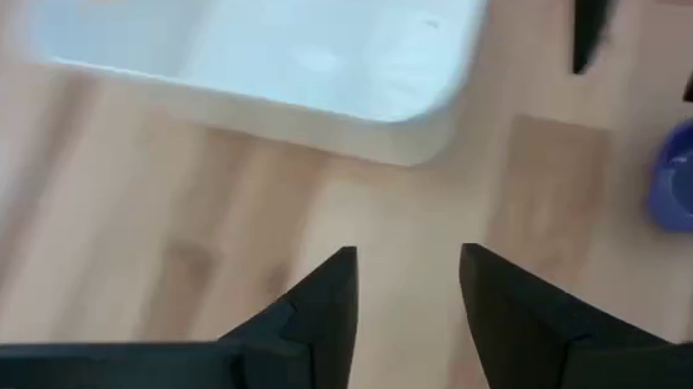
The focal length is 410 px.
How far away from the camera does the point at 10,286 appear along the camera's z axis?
265 millimetres

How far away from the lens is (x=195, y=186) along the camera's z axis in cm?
25.2

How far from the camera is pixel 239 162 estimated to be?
0.250 meters

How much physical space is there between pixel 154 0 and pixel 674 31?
11.66 inches

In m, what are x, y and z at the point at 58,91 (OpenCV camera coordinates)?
(-0.205, -0.073, 0.297)

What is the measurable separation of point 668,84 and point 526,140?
0.080 metres

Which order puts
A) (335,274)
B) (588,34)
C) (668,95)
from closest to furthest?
1. (335,274)
2. (588,34)
3. (668,95)

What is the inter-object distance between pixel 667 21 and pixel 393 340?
0.746 feet

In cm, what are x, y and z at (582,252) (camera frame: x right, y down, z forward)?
(11.7, 2.9, 19.4)

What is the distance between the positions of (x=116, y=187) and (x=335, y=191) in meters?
0.144

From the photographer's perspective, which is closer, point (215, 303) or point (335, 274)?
point (335, 274)

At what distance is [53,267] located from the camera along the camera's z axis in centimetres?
26.1

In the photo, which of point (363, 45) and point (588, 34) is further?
point (363, 45)

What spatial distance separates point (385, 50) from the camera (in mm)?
237

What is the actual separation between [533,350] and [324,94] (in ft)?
0.651

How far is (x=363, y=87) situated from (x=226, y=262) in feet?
0.417

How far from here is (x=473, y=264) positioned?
9.2 cm

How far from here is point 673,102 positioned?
0.655ft

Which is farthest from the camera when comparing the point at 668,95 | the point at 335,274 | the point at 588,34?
the point at 668,95

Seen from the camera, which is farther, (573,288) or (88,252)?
(88,252)

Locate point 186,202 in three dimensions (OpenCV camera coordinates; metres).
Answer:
(-0.096, 0.005, 0.251)

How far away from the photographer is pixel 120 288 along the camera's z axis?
246mm

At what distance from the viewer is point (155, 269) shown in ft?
0.799
